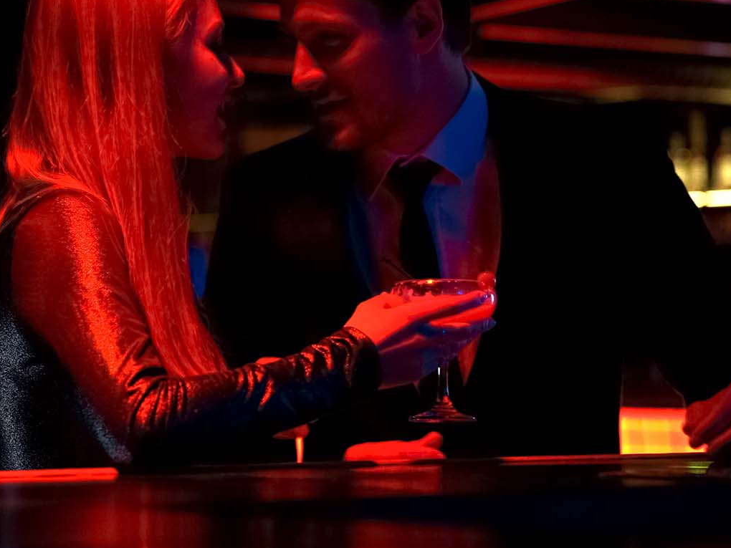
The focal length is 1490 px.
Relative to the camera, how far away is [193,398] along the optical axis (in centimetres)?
157

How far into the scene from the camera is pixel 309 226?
2.32 metres

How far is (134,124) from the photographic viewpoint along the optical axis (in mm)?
1811

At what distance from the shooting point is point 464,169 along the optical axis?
2.34 meters

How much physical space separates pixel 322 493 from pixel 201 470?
0.34 m

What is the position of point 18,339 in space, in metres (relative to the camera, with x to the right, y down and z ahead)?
(-0.40, 0.08, 1.71)

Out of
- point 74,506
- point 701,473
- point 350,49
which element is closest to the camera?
point 74,506

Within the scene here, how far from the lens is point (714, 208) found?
929 centimetres

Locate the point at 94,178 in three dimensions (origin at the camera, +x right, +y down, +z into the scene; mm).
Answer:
(-323, -113, 1761)

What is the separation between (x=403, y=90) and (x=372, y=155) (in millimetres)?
127

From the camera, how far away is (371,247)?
7.74 feet

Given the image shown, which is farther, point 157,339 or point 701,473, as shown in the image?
point 157,339

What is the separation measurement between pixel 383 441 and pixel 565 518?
1080mm

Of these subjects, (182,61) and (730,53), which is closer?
(182,61)

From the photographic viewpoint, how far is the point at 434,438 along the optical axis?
1.99 meters

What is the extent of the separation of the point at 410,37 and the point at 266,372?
2.92 ft

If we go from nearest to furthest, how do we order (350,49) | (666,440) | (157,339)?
(157,339) < (350,49) < (666,440)

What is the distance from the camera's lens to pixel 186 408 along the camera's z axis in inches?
61.3

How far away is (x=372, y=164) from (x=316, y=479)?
3.33 feet

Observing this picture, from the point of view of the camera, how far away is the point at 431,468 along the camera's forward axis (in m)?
1.61

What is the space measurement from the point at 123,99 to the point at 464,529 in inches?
37.8

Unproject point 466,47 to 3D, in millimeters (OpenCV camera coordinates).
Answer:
(168, -379, 2498)

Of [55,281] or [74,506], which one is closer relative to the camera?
[74,506]
